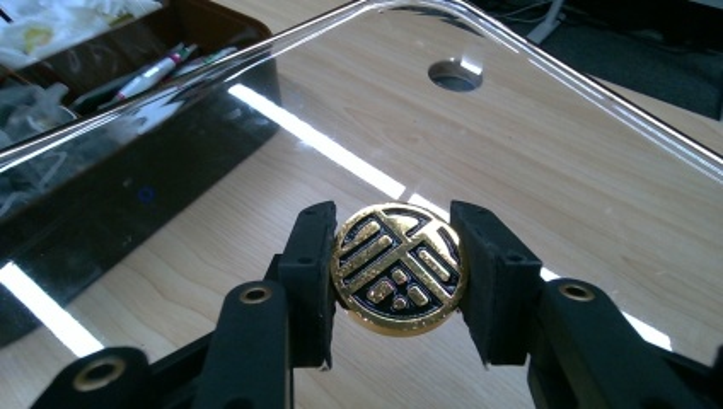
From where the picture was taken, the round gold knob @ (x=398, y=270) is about 86 mm away.
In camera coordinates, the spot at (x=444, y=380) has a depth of 181 mm.
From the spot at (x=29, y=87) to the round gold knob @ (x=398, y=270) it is 253 mm.
